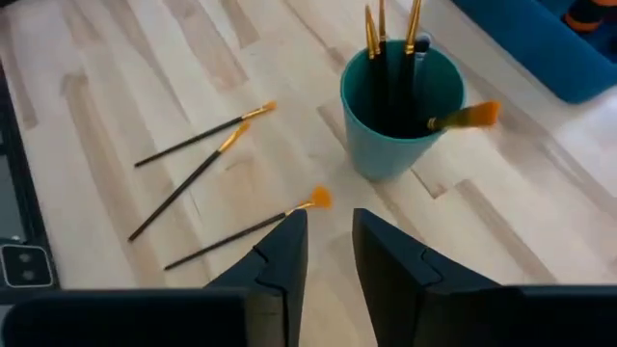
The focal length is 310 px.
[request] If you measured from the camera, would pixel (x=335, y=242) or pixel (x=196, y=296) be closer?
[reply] Pixel (x=196, y=296).
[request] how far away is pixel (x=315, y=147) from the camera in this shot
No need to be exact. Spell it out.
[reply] Thirty-four centimetres.
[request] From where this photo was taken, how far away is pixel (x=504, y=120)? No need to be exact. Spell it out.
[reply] Thirty-four centimetres.
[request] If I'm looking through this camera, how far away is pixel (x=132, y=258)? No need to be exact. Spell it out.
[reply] Thirty-one centimetres.
